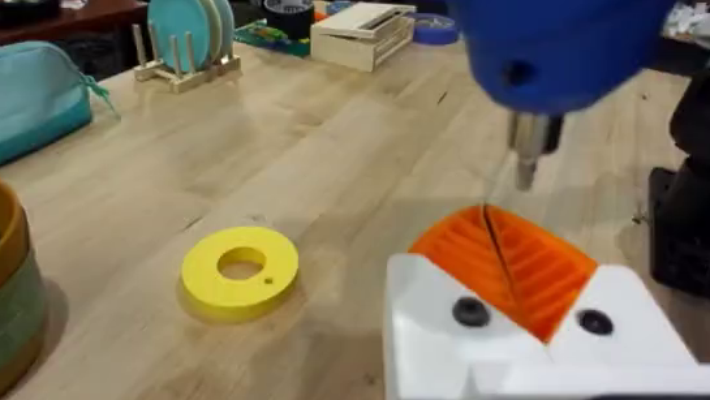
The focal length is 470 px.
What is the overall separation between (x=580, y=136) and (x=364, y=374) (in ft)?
1.466

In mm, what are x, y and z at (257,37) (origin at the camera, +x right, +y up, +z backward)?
(-169, 283, -826)

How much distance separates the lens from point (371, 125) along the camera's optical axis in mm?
601

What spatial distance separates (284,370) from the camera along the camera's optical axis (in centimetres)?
31.8

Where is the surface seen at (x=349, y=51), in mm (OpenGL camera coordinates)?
(-8, 236, -751)

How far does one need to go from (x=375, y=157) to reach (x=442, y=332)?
435mm

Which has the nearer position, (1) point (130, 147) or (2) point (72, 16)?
(1) point (130, 147)

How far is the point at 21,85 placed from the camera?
50.6cm

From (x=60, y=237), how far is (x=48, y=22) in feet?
3.464

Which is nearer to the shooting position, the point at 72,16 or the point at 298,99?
the point at 298,99

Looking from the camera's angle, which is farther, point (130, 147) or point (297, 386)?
point (130, 147)

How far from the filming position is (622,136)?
23.87 inches

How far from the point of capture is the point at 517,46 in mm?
81

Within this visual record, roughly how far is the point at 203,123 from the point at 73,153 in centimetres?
14.3

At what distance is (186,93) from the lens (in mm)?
656

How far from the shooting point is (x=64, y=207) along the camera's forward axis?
0.445 metres

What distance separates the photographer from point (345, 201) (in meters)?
0.469
